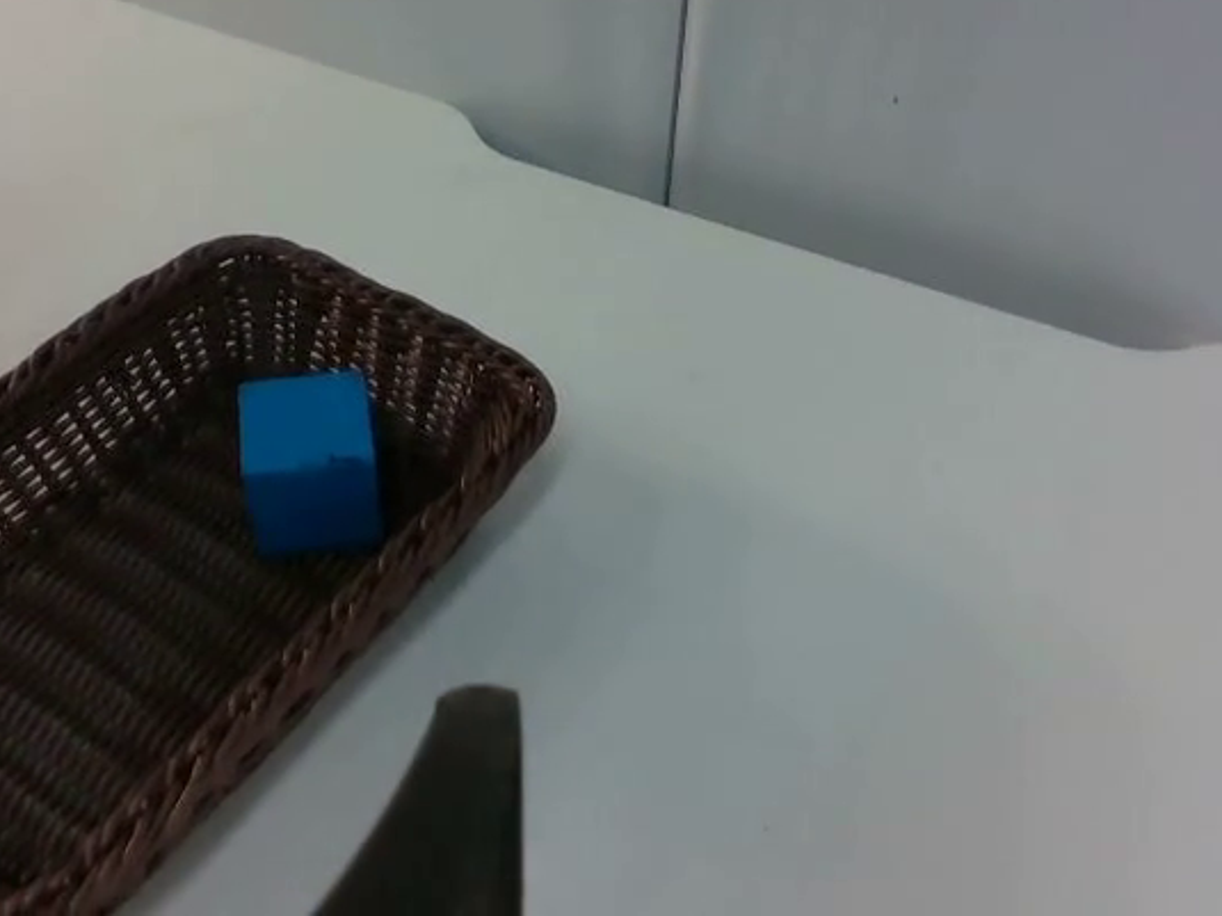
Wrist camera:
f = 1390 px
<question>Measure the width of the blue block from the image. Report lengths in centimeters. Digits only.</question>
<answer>4.9</answer>
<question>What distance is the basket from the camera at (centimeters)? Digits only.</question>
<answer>52.5</answer>
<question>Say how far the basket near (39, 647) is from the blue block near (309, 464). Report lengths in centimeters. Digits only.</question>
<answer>12.4</answer>
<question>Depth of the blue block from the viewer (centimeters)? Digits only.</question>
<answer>51.3</answer>
